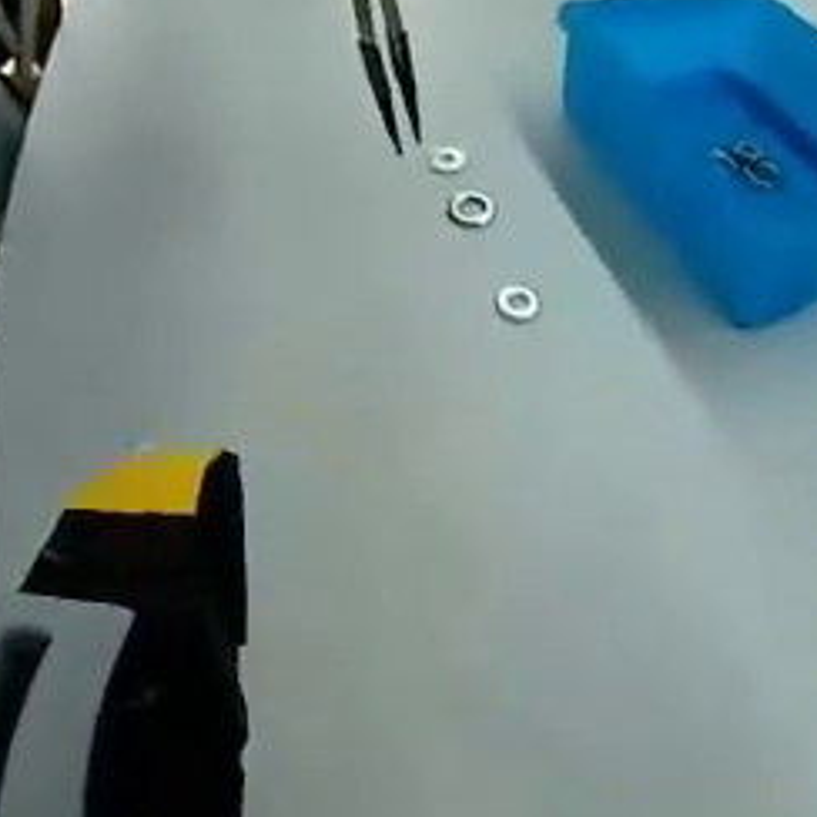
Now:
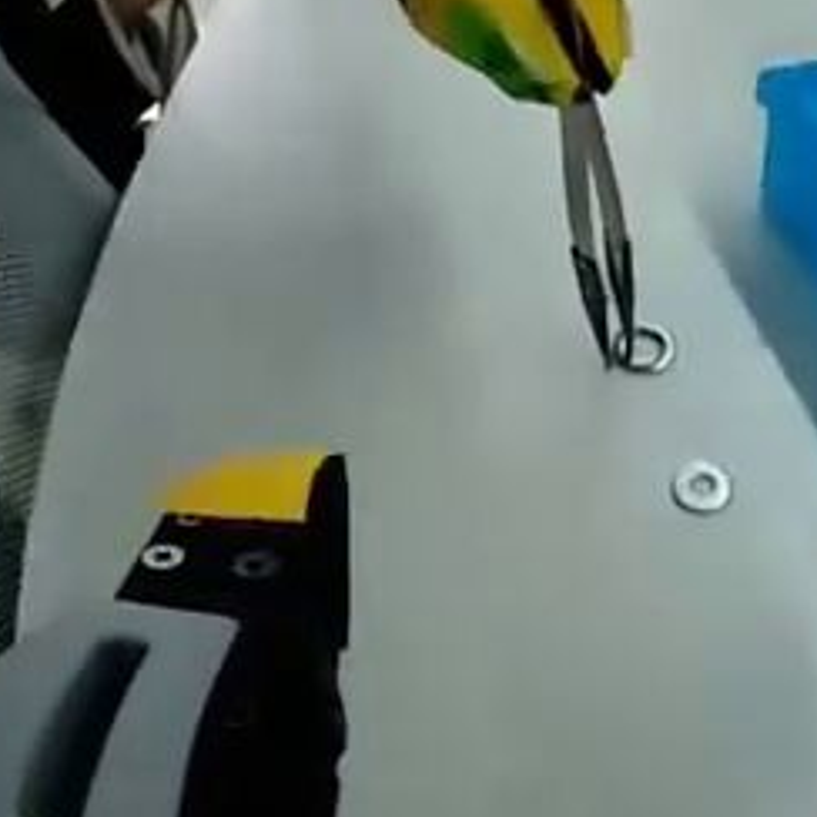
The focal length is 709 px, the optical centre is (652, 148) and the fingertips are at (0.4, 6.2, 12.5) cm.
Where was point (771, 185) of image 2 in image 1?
[571, 96]
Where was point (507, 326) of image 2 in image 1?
[356, 203]
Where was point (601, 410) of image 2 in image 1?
[437, 254]
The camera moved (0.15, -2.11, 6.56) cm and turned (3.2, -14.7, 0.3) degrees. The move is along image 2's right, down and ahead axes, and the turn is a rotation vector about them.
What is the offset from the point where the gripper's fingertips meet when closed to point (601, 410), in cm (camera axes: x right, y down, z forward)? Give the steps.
In image 1: (437, 254)
Lens distortion: small
Without the rotation = (437, 254) rotated by (-3.2, 14.7, -0.3) degrees = (625, 290)
Parallax in y = 290 - 410 = -120 px
Pixels from centre = 290 - 148 = 142 px
Depth = (focal length × move down - pixels from centre × move ahead) / parallax = (709 × (-2.11) - 142 × 6.56) / (-120) = (-1495.99 - 931.52) / (-120) = -2427.51 / (-120) = 20.2 cm
Right of the camera ≈ -1.6 cm
Down from the camera ≈ 7.9 cm
From the fingertips = (right, down, depth) - fingertips = (-1.6, 7.9, 20.2) - (0.4, 6.2, 12.5) = (-2.0, 1.7, 7.7) cm
Between the fingers? no
